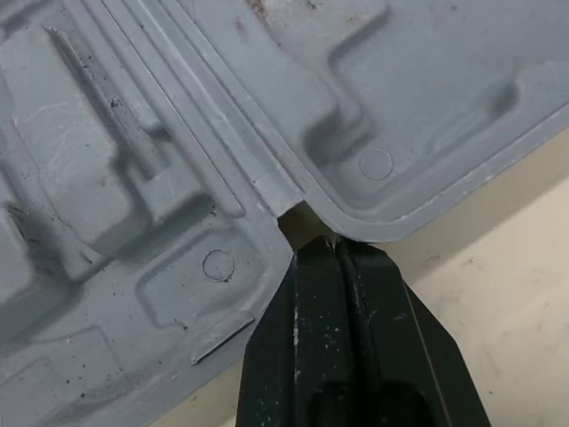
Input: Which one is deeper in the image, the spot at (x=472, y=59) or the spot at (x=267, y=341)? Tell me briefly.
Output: The spot at (x=472, y=59) is farther.
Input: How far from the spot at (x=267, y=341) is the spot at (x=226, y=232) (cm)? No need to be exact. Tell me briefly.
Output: ~4 cm
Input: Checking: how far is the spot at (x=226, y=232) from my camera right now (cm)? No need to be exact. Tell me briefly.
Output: Approximately 10 cm.
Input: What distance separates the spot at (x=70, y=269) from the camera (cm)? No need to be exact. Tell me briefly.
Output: About 11 cm from the camera.
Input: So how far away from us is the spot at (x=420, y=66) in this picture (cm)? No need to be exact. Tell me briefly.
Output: 10 cm from the camera.
